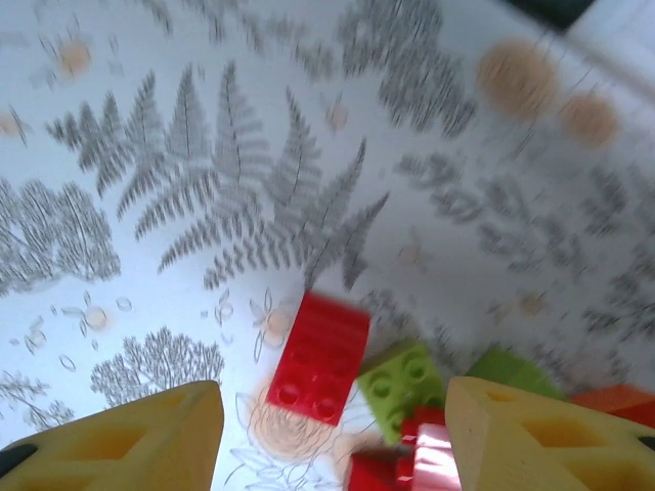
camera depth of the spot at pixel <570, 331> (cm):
19
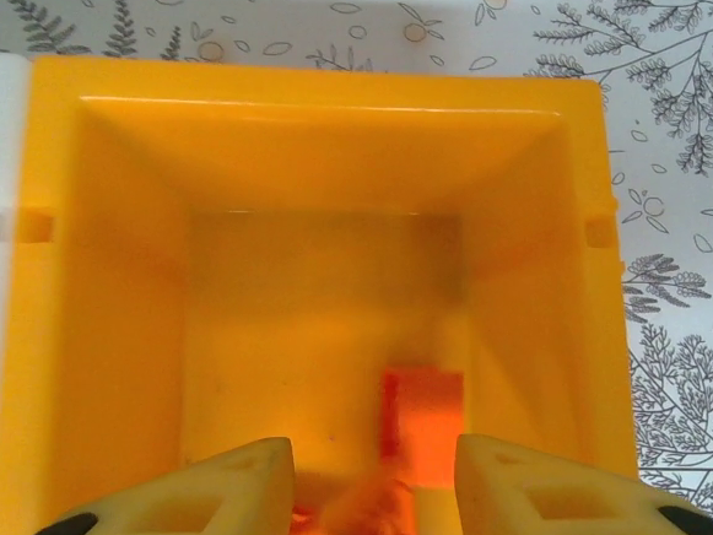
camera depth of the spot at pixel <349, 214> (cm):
17
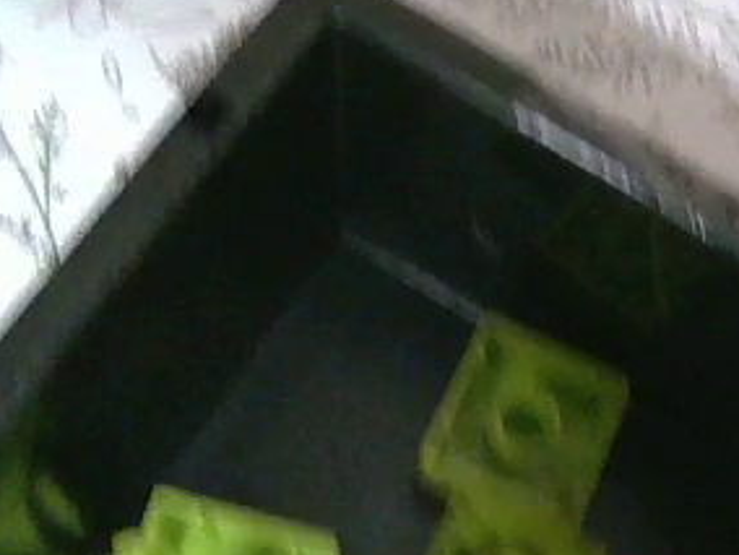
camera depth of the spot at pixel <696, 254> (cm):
15
